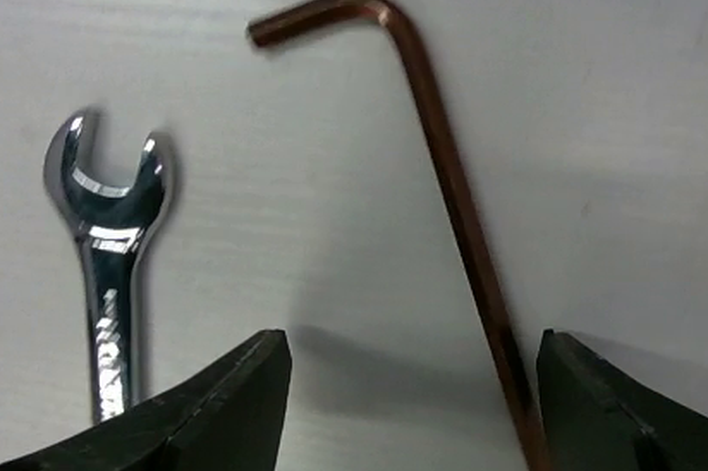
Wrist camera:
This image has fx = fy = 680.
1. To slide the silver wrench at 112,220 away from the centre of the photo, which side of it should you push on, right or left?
right
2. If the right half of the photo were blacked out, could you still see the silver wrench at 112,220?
yes
